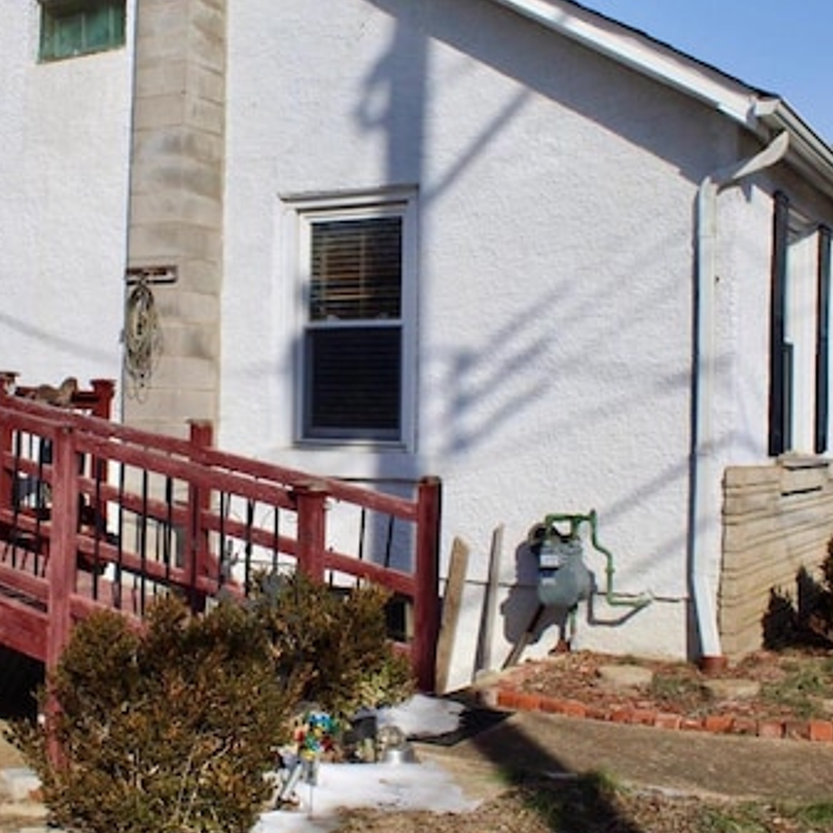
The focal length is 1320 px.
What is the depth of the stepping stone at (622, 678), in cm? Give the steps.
Edges: (598, 675), (653, 677)
Physical size ≈ 29.6 cm
Size in the image = √((653 - 598)² + (677 - 675)²) = 55 px
Depth = focal length × physical size / size in the image = 1320 × 29.6 / 55 = 710.4 cm
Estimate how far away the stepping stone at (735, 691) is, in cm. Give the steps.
Edges: (702, 686), (761, 686)
Physical size ≈ 30.7 cm
Size in the image = 761 - 702 = 59 px
Depth = focal length × physical size / size in the image = 1320 × 30.7 / 59 = 686.8 cm
